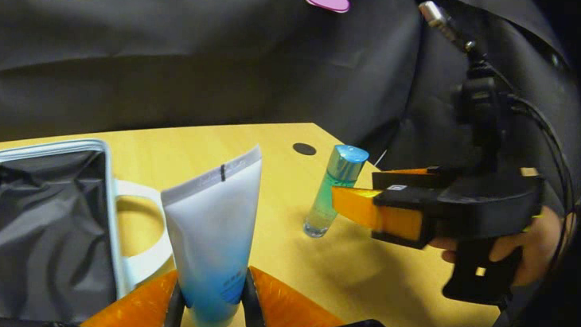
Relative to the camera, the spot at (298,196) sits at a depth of 41.3 centimeters.
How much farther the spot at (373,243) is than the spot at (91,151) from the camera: 7.7 centimeters.
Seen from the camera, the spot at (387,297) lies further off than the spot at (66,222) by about 7.0 centimeters.
